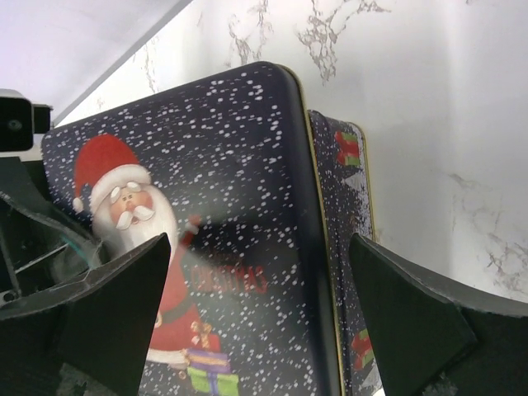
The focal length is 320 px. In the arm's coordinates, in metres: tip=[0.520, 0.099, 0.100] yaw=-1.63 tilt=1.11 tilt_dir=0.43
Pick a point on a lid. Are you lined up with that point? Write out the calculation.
Lid: at (207, 214)
Going straight down, the gripper lands at: (258, 243)
Gap right in the image ~ -0.015 m
Gap up in the image ~ 0.013 m
Image right, in the arm's axes = (cos(yaw), sin(yaw)) = (cos(-1.63), sin(-1.63)) = (-0.059, -0.998)
Image up, in the arm's axes = (-sin(yaw), cos(yaw)) = (0.998, -0.059)
Move = gap right * image right + gap up * image up = -0.015 * (-0.059, -0.998) + 0.013 * (0.998, -0.059) = (0.014, 0.014) m
New position = tip + move = (0.520, 0.099) + (0.014, 0.014) = (0.534, 0.113) m
Distance to move = sqrt(0.014**2 + 0.014**2) = 0.01980 m
Lined up (within 0.02 m)? 0.01980 < 0.02, so yes
